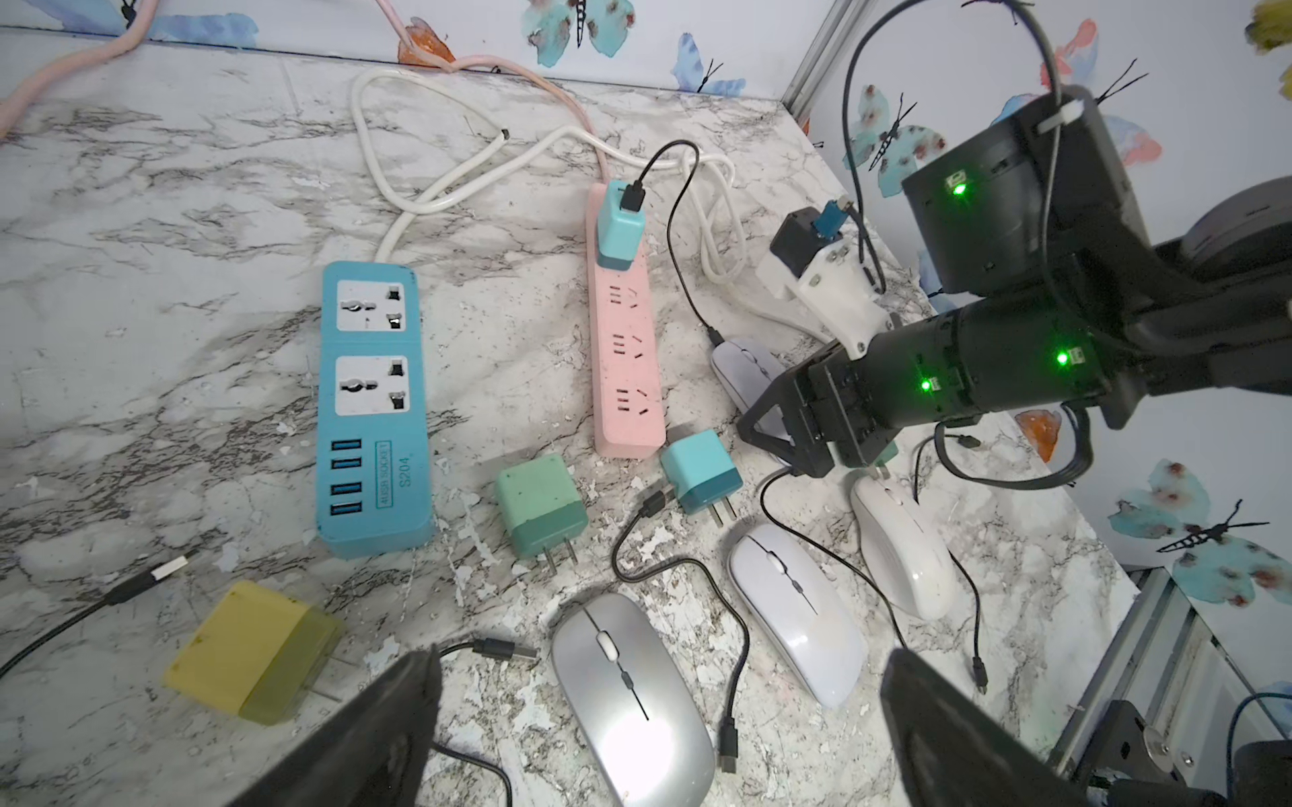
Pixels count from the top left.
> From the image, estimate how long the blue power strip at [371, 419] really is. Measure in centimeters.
Looks like 16.1 cm.
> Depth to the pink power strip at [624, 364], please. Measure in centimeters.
Roughly 31.5 cm from the viewpoint.
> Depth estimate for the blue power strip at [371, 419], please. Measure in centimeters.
Its depth is about 23.6 cm.
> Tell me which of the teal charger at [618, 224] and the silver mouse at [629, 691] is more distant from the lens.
The teal charger is deeper.
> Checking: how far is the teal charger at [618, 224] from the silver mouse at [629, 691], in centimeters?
I get 26.9 cm.
